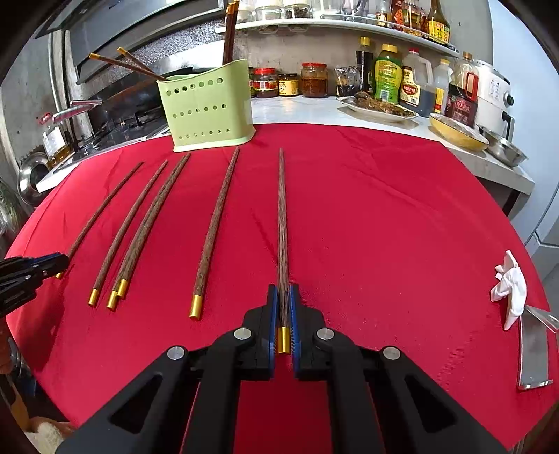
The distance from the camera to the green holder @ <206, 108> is 27 cm.
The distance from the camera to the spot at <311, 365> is 6 cm.
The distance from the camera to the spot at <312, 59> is 57 cm.
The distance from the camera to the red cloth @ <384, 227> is 17 cm.
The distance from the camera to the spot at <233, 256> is 16 cm.
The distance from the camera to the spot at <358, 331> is 11 cm.
